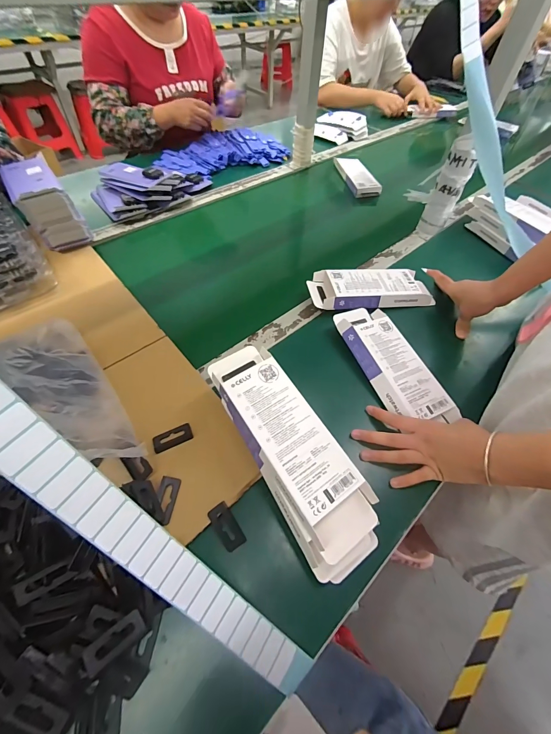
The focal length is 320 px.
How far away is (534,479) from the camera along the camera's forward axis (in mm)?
294

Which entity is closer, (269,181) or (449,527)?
(449,527)

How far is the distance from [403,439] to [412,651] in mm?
857

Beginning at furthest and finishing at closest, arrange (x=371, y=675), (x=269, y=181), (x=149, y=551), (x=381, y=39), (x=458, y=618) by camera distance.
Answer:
(x=381, y=39) → (x=458, y=618) → (x=269, y=181) → (x=371, y=675) → (x=149, y=551)

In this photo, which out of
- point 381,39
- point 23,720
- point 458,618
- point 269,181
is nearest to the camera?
point 23,720

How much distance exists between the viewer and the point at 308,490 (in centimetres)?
32.6

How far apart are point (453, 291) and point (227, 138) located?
31.35 inches

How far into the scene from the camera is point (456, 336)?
55.5 centimetres

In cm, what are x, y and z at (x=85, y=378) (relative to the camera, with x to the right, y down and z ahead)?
(-24.7, 1.0, 42.4)

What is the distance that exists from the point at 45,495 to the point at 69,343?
316 mm

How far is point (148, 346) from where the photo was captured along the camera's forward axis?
499mm

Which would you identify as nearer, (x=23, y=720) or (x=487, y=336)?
(x=23, y=720)

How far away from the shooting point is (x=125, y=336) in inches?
19.93

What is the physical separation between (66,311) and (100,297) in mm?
56

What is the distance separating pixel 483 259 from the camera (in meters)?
0.731

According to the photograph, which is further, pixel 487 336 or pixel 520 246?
pixel 487 336

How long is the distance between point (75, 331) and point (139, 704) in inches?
16.66

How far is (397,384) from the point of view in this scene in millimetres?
462

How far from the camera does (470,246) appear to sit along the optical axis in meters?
0.750

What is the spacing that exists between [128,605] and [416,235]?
2.670ft

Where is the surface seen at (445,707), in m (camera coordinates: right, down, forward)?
(0.408, 0.802, 0.850)

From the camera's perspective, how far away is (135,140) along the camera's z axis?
2.876ft

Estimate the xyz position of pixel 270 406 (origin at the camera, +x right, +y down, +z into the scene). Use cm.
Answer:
(-0.5, 4.0, 36.2)
